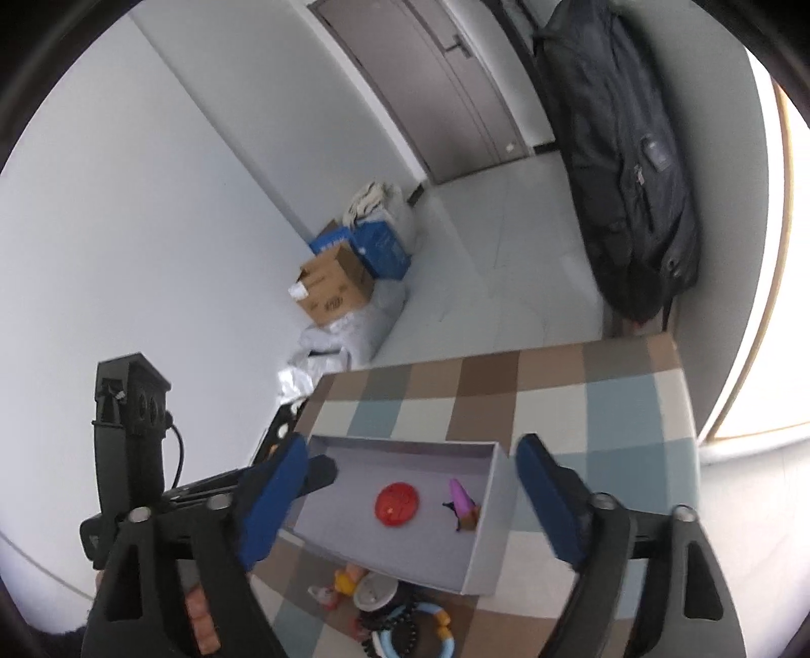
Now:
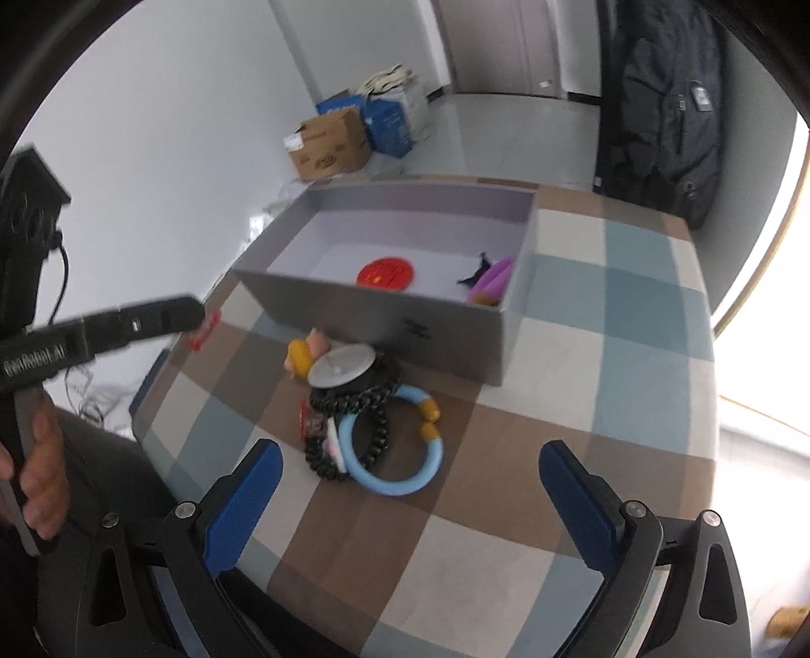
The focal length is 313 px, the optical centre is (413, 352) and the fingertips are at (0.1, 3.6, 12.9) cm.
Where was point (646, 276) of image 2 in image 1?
[629, 447]
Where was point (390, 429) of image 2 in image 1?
[417, 631]
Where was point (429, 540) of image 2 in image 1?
out of view
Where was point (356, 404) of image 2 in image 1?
[388, 625]
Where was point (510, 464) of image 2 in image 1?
[502, 648]
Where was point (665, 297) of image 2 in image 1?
[648, 461]
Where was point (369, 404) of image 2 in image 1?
[399, 620]
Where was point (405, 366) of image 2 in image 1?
[421, 586]
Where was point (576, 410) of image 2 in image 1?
[554, 603]
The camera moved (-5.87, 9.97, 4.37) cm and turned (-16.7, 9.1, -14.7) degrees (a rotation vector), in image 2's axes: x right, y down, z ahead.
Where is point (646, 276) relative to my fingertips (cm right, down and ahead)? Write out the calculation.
Same point in image 1: (629, 447)
Lens distortion: too large to triangulate
Estimated depth ≈ 17.6 cm
Right of the camera ≈ 16.9 cm
Down from the camera ≈ -5.5 cm
Offset = (right, down, depth) − fingertips = (16.9, -5.5, 17.6) − (0.1, 3.6, 12.9) = (16.8, -9.1, 4.7) cm
Would the fingertips close on that exact spot? no
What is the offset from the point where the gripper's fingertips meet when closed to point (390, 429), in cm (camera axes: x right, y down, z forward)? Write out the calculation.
Same point in image 1: (417, 631)
Lens distortion: too large to triangulate
Estimated depth ≈ 16.6 cm
Right of the camera = (x − centre x) × depth / focal length = (390 − 413) × 16.6 / 313 = -1.2 cm
Down from the camera = (y − centre y) × depth / focal length = (429 − 352) × 16.6 / 313 = 4.1 cm
Offset = (right, down, depth) − fingertips = (-1.2, 4.1, 16.6) − (0.1, 3.6, 12.9) = (-1.3, 0.5, 3.7) cm
Would the fingertips close on that exact spot? no
